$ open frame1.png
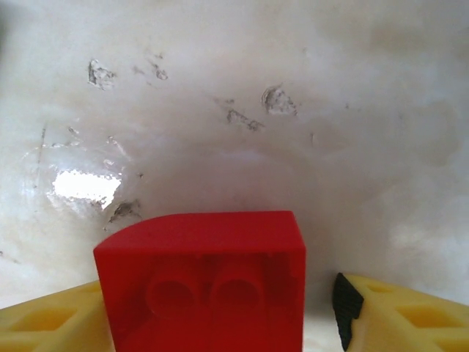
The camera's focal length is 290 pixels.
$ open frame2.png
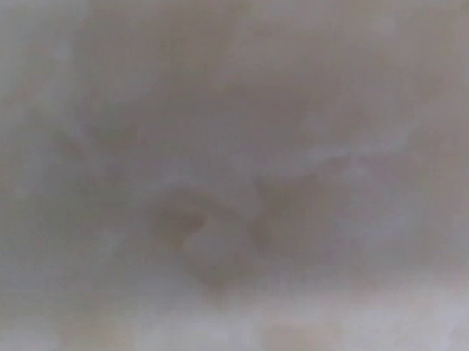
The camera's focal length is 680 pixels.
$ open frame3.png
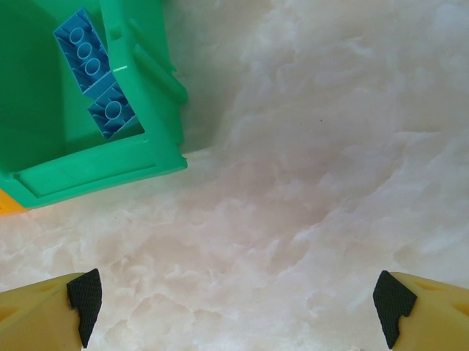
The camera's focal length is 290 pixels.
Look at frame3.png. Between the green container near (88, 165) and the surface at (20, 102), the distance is 0.072 m.
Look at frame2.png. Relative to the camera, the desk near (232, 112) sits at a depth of 0.180 m.
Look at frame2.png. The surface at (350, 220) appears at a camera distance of 0.177 m.
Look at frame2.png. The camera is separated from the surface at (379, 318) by 0.175 m.
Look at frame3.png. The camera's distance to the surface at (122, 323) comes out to 0.199 m.
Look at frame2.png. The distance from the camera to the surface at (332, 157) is 0.178 m.
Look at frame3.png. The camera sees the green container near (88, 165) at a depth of 0.174 m.
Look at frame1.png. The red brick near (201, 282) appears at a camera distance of 0.068 m.
